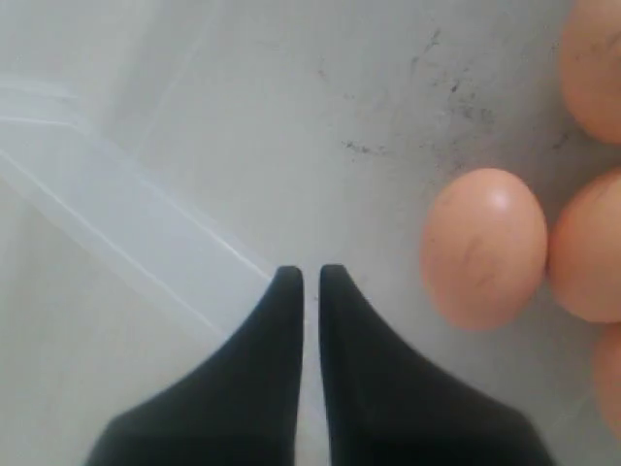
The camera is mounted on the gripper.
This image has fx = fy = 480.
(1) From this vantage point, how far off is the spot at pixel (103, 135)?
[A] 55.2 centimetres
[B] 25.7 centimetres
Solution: B
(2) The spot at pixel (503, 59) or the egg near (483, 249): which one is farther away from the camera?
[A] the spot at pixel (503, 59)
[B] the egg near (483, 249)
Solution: A
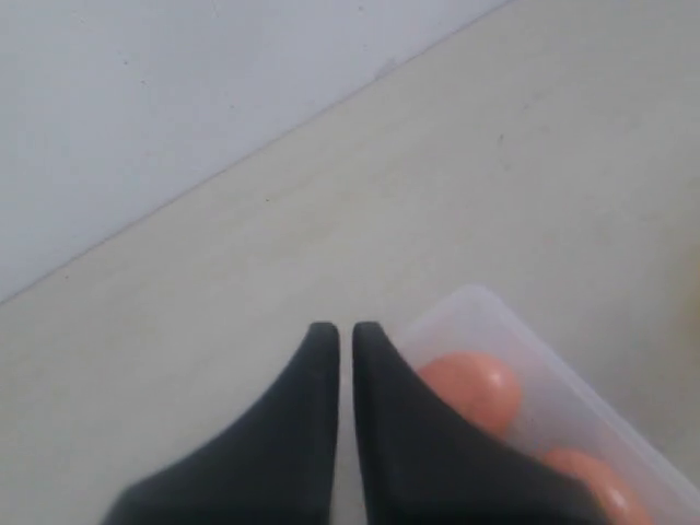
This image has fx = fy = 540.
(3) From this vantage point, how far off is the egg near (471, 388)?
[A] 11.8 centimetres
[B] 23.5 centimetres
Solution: B
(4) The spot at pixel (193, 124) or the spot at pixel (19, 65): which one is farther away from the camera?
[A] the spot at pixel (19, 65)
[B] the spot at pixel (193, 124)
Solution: B
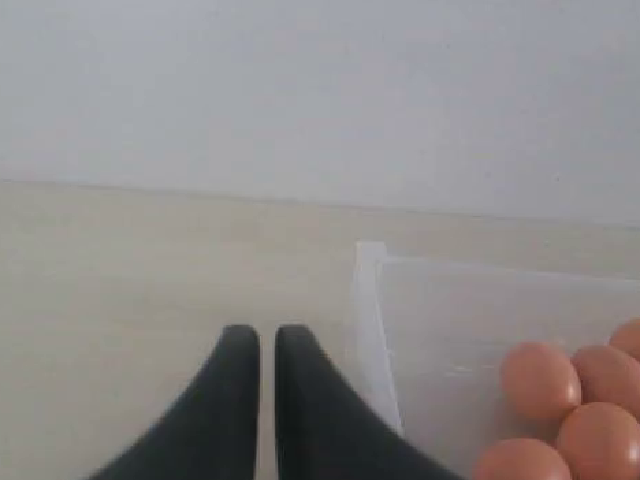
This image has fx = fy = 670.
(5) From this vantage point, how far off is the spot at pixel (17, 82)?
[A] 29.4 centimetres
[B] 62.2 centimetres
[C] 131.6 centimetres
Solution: B
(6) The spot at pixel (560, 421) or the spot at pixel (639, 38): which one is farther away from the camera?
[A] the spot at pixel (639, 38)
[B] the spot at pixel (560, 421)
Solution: A
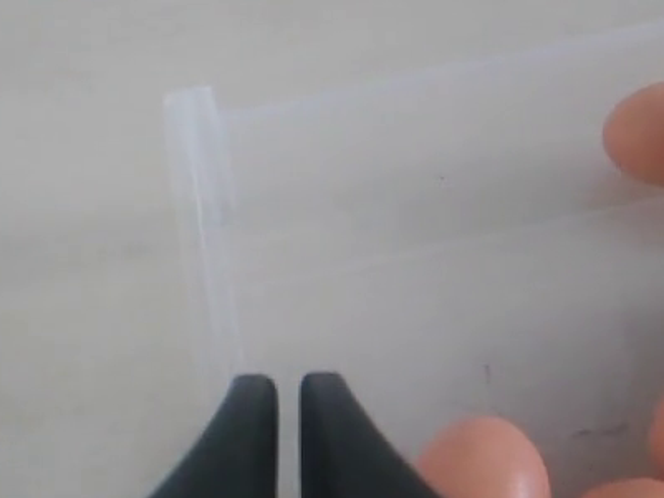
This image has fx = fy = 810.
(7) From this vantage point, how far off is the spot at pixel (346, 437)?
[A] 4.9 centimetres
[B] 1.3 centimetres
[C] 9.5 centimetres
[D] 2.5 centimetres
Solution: C
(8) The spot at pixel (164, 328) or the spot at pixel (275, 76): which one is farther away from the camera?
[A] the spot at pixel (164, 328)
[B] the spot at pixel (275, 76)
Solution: B
